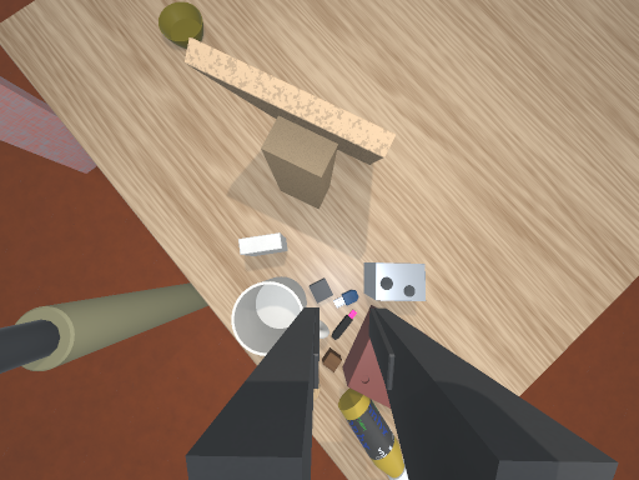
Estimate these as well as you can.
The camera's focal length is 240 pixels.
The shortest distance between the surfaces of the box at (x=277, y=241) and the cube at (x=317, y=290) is 63 mm.
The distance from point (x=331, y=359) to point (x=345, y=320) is 57 mm.
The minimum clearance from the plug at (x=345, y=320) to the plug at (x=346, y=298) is 10 mm.
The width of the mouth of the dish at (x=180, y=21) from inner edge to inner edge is 69 mm.
